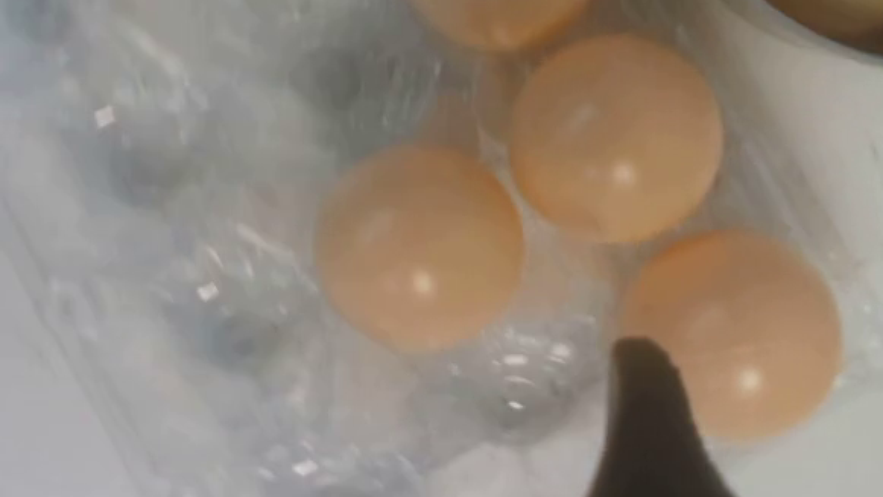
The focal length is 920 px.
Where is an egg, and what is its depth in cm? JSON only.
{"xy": [731, 301], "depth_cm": 18.1}
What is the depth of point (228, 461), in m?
0.229
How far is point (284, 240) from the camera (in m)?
0.227
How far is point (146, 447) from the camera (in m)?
0.230
